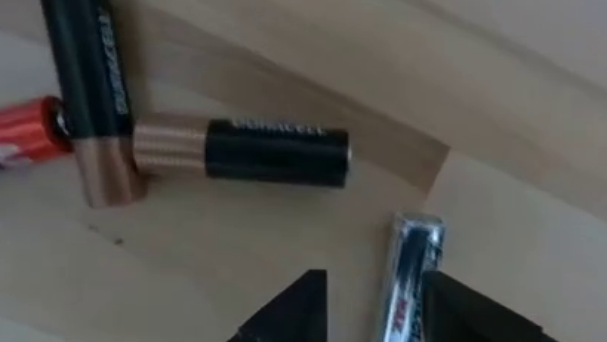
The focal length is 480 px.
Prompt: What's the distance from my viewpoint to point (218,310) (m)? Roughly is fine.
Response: Approximately 0.13 m.

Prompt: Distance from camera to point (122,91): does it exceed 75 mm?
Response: yes

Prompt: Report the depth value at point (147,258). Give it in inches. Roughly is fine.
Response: Point (147,258) sits about 5 in away.

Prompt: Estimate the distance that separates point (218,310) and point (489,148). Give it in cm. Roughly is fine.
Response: About 8 cm, straight-line.

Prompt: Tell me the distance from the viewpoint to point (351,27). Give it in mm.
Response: Roughly 114 mm from the viewpoint.

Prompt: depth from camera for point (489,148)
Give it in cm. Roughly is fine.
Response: I'd say 12 cm.

